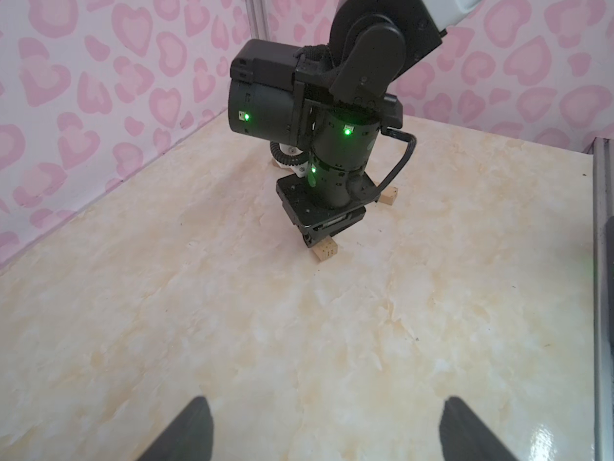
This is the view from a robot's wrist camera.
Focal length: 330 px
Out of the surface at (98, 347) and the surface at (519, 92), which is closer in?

The surface at (98, 347).

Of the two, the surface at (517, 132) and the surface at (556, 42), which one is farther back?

The surface at (517, 132).

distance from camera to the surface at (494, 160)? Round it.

About 55 cm.

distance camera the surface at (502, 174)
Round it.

About 52 cm.

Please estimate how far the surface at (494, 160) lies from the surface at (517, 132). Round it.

About 15 cm.

